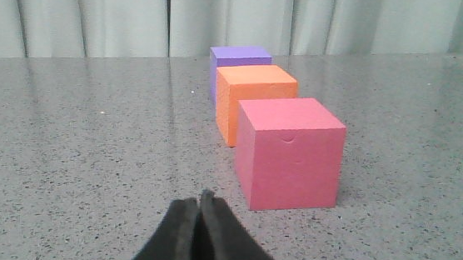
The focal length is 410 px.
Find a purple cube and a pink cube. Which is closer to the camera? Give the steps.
Purple cube: pixel (221, 55), depth ≈ 45.6 cm
Pink cube: pixel (290, 138), depth ≈ 26.2 cm
Compare the depths: 26.2 < 45.6
Answer: pink cube
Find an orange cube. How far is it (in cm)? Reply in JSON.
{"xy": [261, 82], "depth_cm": 35.8}
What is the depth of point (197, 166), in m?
0.342
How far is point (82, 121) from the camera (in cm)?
43.3
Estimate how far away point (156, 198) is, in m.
0.295
